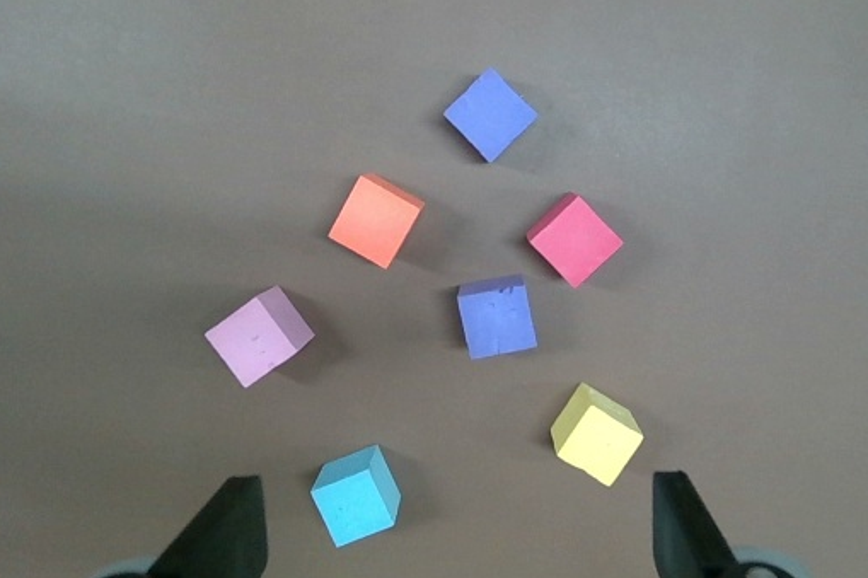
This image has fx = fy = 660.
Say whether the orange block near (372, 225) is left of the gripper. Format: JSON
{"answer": true}
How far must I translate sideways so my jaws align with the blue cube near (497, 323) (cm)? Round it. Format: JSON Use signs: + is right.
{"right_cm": 1}
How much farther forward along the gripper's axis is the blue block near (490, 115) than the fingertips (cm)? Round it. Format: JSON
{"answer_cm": 42}
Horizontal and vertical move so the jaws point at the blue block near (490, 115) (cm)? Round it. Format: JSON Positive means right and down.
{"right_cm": 0, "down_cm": -12}
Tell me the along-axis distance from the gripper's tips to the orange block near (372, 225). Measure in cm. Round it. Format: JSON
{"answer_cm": 42}
